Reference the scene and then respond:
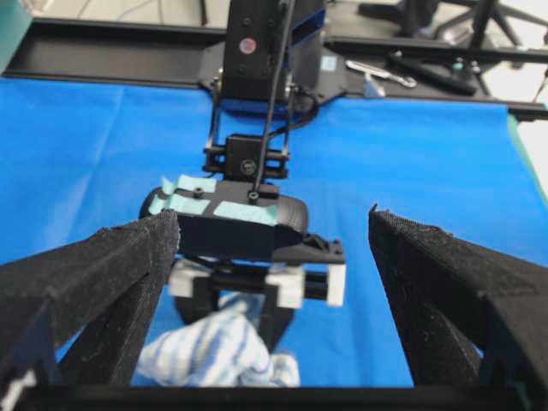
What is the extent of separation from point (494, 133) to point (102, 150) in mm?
502

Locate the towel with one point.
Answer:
[218, 350]

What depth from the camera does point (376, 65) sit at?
2.838 ft

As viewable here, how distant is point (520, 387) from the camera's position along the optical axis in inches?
3.36

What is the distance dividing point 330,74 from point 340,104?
71mm

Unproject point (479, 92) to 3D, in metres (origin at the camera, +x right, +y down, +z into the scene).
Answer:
(0.323, -0.163, 0.814)

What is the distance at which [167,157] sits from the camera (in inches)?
25.22

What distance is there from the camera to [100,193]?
587 millimetres

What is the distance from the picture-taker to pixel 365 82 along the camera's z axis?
785 mm

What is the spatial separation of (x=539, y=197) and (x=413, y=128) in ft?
0.585

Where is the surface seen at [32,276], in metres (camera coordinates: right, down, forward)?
(-0.044, 0.014, 0.103)

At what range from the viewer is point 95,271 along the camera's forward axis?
107 mm

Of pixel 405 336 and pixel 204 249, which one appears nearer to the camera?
pixel 405 336

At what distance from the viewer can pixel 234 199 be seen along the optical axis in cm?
31.1

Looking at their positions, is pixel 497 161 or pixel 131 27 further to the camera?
pixel 131 27

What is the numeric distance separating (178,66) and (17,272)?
753 millimetres

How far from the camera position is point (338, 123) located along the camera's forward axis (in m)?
0.714

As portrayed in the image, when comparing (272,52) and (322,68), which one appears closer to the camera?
(272,52)
